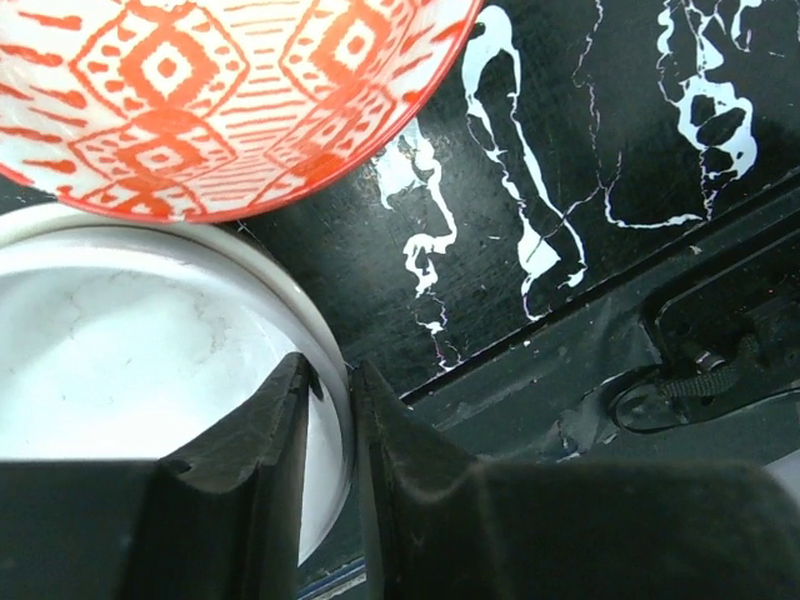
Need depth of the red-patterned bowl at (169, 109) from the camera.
Roughly 13.2 centimetres.
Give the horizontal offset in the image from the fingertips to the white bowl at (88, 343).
Left: 7.0 centimetres.
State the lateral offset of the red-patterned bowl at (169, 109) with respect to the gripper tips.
Left: 3.9 centimetres.
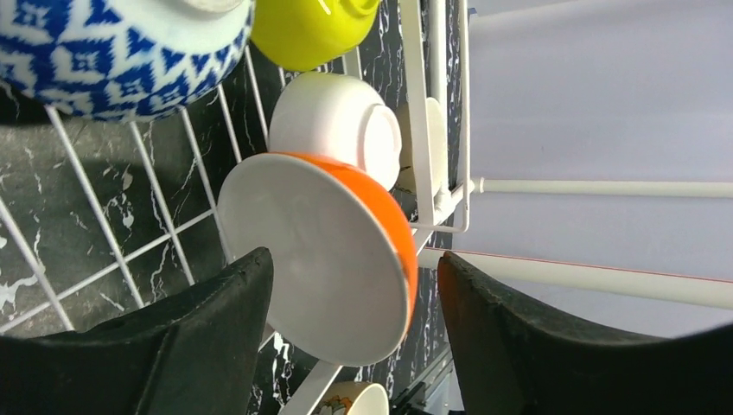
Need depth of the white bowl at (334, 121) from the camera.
Roughly 21.8 centimetres.
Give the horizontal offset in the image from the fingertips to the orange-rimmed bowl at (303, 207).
Left: 2.3 centimetres.
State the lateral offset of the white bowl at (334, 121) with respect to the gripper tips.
Left: 1.2 centimetres.
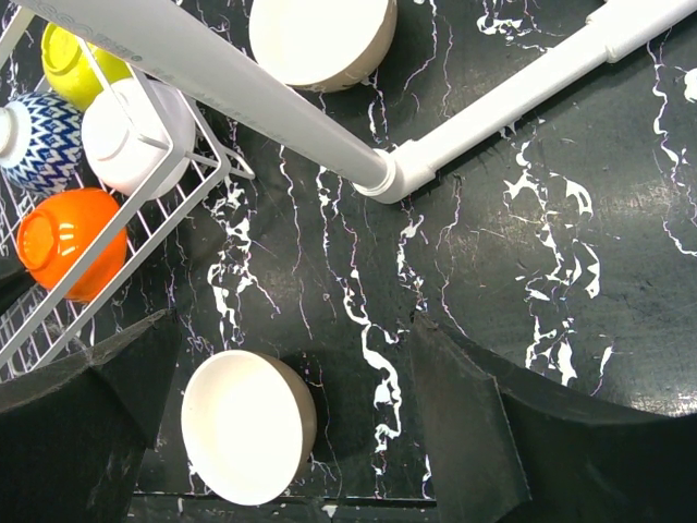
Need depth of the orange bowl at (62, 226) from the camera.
Roughly 42.1 centimetres.
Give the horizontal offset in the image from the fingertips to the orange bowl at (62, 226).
Left: 21.6 centimetres.
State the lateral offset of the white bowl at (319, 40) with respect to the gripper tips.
Right: 1.4 centimetres.
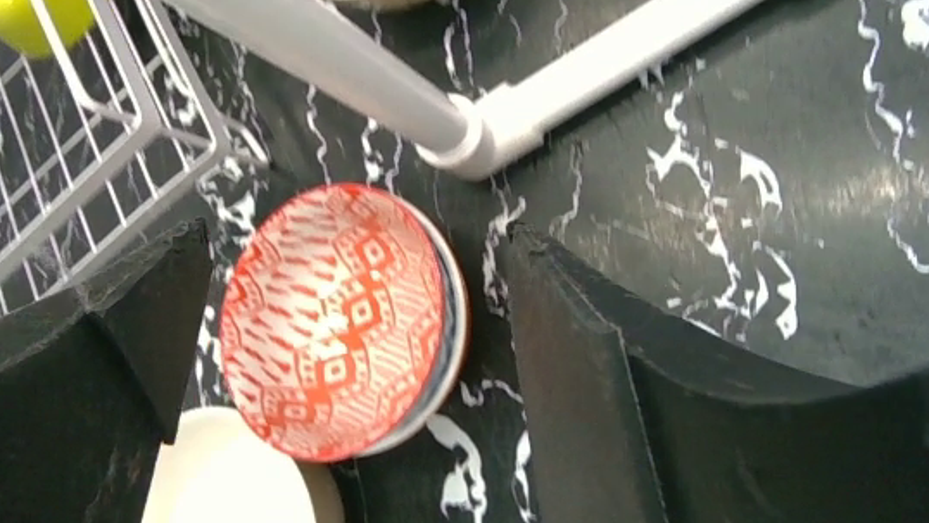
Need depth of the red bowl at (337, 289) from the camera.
Roughly 37.5 centimetres.
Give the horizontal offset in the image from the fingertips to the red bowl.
Left: 1.8 centimetres.
